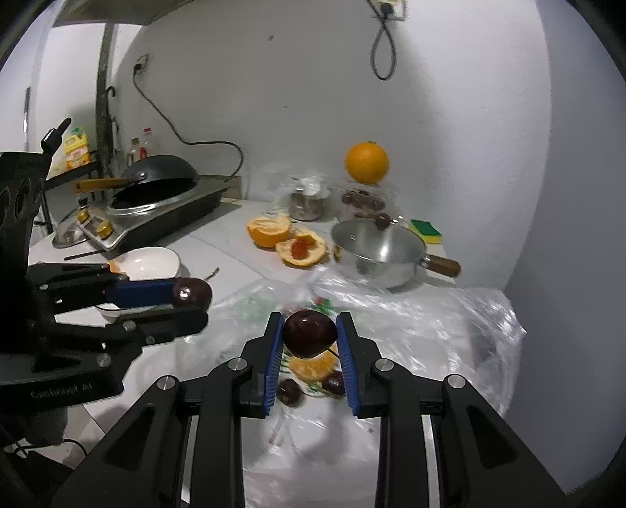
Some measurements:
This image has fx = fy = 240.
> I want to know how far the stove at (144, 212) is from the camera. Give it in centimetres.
about 44 cm
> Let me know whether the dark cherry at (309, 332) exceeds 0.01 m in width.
yep
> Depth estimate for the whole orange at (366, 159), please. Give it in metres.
about 0.45 m
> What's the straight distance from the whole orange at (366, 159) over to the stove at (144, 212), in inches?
about 19 in
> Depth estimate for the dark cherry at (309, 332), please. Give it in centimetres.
about 11 cm
